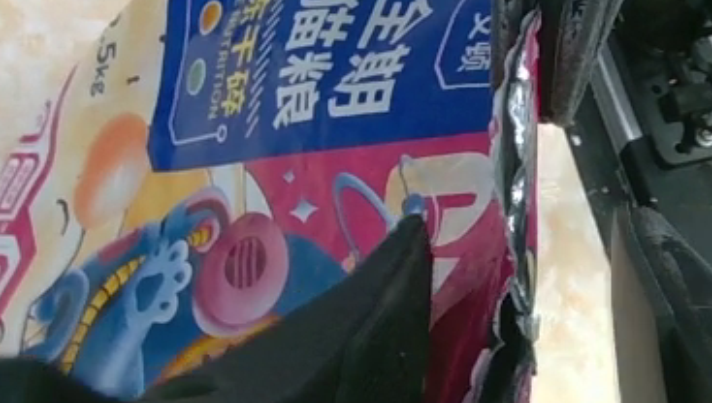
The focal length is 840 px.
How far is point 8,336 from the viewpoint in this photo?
0.29 metres

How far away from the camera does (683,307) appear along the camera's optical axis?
98mm

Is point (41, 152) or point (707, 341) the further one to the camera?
point (41, 152)

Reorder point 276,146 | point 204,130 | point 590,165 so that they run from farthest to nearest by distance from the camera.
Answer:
point 590,165 > point 204,130 > point 276,146

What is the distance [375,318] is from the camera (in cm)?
9.9

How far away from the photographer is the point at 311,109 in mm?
217

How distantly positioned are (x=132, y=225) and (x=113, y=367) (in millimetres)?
43

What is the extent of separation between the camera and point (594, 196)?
48.2 cm

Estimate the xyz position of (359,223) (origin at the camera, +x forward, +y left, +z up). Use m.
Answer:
(0.196, -0.002, -0.005)

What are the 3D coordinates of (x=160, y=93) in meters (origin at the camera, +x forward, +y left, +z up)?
(0.280, 0.060, 0.035)

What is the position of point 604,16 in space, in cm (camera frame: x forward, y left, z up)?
(14.0, -4.3, 3.2)

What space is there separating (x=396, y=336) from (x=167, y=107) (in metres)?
0.18

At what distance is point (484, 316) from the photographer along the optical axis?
0.14 m

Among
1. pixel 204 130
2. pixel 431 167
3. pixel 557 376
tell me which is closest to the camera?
pixel 431 167

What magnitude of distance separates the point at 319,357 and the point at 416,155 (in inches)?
4.04

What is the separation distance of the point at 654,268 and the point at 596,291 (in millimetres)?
355

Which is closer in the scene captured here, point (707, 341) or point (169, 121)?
point (707, 341)

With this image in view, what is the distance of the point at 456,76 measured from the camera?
186mm

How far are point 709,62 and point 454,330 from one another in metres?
0.42

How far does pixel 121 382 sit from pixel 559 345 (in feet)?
0.86

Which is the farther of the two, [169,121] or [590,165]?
[590,165]

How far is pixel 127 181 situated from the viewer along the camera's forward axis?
0.28 m

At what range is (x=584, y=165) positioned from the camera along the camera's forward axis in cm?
48.9
